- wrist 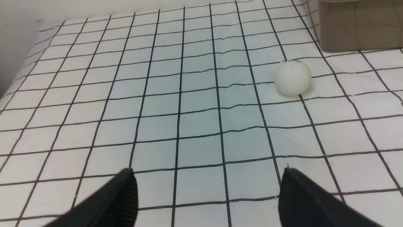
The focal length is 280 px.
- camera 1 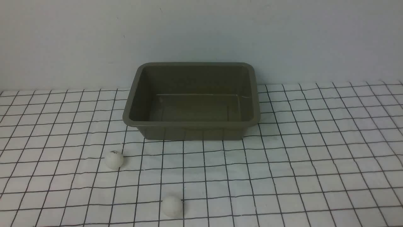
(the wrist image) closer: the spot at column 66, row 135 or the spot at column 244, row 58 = spot at column 66, row 135
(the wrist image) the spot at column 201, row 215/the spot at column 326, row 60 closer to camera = spot at column 201, row 215
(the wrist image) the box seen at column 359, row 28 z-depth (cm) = 34.3
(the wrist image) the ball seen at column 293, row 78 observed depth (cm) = 31.1
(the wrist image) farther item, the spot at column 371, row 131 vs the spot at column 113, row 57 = spot at column 113, row 57
